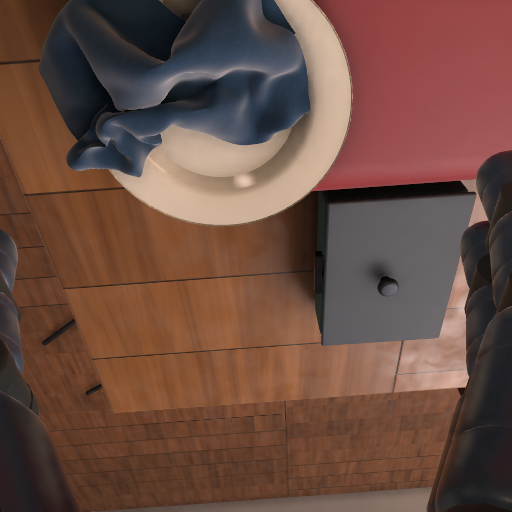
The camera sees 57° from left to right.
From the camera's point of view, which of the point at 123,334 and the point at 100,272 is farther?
the point at 123,334

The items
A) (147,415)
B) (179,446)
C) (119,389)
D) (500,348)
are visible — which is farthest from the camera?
(179,446)

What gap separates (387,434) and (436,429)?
0.223 metres

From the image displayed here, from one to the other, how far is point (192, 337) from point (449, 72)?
404 millimetres

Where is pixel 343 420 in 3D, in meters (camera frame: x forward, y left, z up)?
(2.073, -0.384, -0.723)

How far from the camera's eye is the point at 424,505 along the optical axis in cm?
241.2

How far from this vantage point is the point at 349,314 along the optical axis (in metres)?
0.490

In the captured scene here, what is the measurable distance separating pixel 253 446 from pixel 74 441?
0.795 metres

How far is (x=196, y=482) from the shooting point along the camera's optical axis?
2.344 m

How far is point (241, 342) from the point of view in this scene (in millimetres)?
593

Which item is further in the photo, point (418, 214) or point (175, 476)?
point (175, 476)

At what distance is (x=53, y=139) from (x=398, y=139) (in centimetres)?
29.5

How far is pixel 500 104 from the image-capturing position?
0.341m

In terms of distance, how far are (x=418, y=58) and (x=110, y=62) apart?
7.90 inches

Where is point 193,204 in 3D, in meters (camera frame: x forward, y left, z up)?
(0.362, 0.048, 0.039)

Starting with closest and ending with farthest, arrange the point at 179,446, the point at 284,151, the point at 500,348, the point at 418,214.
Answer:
the point at 500,348 → the point at 284,151 → the point at 418,214 → the point at 179,446

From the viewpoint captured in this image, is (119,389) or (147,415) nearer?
(119,389)

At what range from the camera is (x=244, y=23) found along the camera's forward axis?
259mm

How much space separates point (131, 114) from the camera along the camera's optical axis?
286 millimetres

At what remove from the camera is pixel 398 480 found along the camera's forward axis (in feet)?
7.954

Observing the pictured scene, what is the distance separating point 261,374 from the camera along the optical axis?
0.633m

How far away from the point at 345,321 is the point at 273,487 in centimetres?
221.4

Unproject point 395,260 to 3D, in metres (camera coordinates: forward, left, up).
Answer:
(0.448, -0.132, -0.004)
